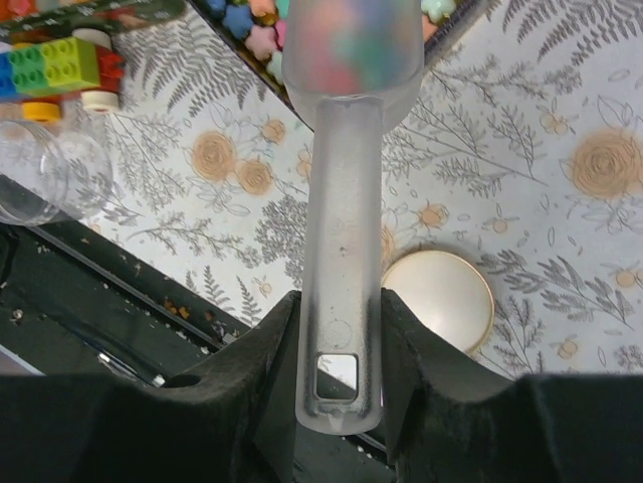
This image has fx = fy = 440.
[INFO] d(the jar at (33, 171), the spot at pixel (542, 135)): 0.439 m
[INFO] the scoop at (345, 201) z distance from camera: 0.142 m
[INFO] distance camera to the spot at pixel (438, 117): 0.306 m
[INFO] far object the jar at (33, 171) vs the spot at pixel (449, 71): the jar at (33, 171)
[INFO] the spot at pixel (403, 339) z distance from camera: 0.096 m
[INFO] the spot at pixel (514, 337) distance from lens: 0.308 m
[INFO] which nearer the spot at pixel (542, 135) or the spot at pixel (254, 254): the spot at pixel (542, 135)
